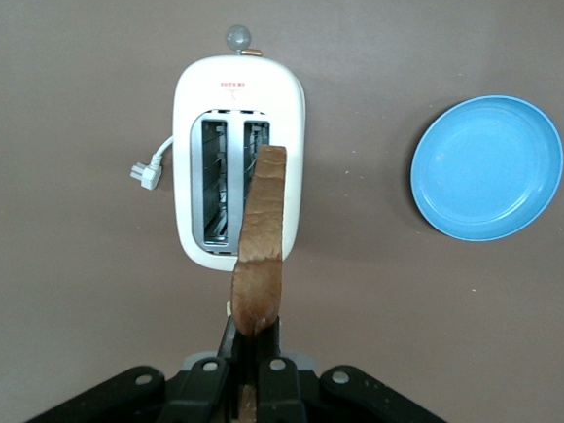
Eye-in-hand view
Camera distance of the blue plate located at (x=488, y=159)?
Around 20.1 in.
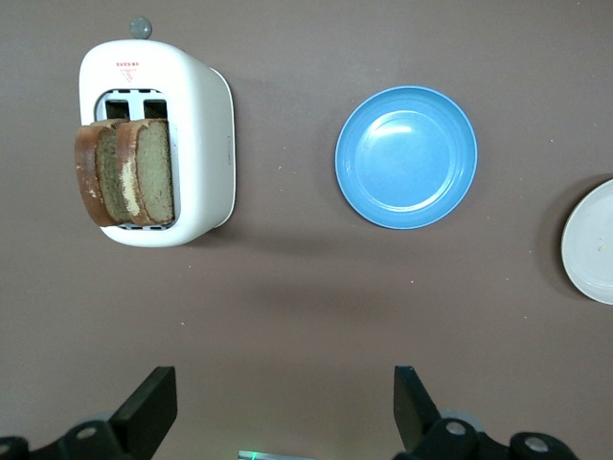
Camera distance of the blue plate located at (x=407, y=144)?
Around 20.9 in.
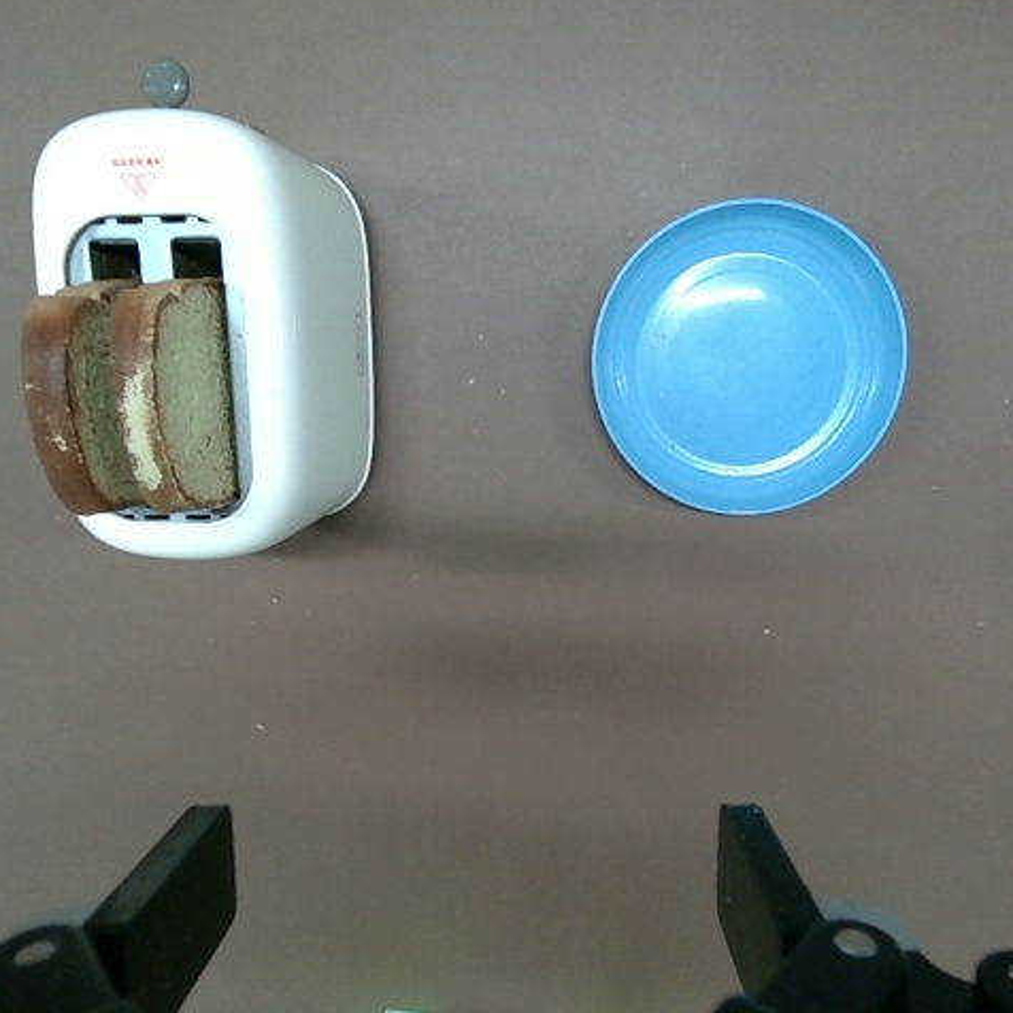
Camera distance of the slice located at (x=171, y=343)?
Around 14.0 in.
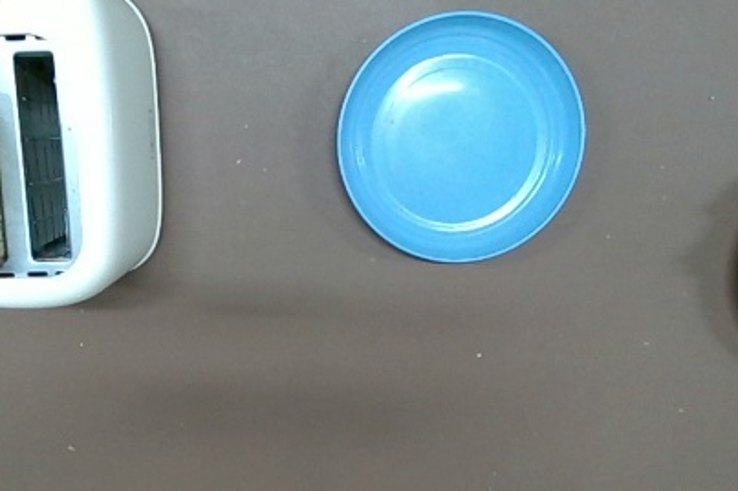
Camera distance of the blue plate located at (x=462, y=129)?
Around 22.9 in.
